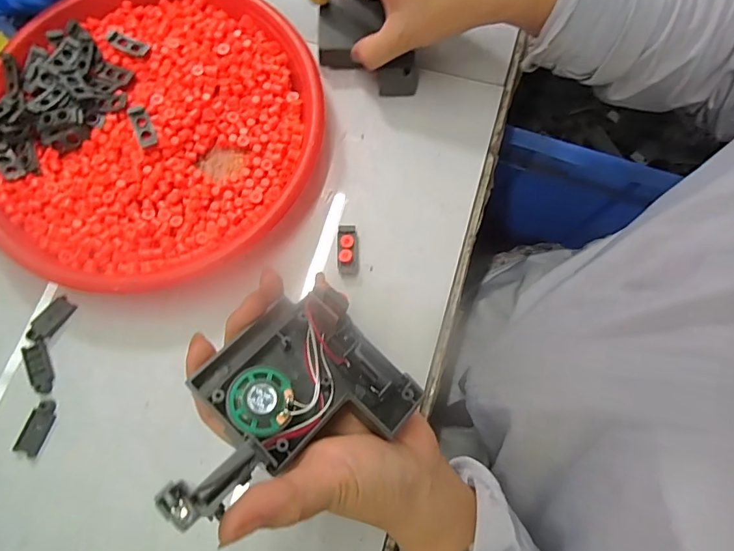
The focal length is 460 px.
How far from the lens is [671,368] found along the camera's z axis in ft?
0.633

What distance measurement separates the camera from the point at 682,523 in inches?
6.73

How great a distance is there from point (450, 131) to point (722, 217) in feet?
0.631

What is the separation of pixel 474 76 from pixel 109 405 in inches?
14.19

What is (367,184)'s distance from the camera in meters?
0.339

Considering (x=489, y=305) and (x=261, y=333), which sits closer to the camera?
(x=261, y=333)

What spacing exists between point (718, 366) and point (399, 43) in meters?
0.259

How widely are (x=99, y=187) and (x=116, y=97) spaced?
0.077 metres

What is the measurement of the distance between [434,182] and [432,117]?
5.4 centimetres

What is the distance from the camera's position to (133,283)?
0.283 meters

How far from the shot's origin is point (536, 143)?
446mm

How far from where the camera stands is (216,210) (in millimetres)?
321

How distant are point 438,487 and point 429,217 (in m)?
0.187

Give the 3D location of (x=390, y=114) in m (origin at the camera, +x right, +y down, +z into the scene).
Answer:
(0.017, -0.124, 0.359)

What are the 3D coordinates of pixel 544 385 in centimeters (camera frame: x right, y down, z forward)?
(8.7, 5.4, 23.5)

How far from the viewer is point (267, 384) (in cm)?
19.8

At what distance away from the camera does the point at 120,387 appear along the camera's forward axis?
11.64 inches

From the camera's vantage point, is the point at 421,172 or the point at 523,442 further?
the point at 421,172

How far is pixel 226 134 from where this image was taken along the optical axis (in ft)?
1.110

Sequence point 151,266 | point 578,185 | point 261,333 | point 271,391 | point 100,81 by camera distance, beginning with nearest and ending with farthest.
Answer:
point 271,391
point 261,333
point 151,266
point 100,81
point 578,185

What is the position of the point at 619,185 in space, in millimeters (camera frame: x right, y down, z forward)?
(229, -82, 441)

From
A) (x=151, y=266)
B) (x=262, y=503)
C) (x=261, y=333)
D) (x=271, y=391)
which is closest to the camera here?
(x=262, y=503)

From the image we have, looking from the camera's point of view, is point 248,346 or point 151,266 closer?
point 248,346
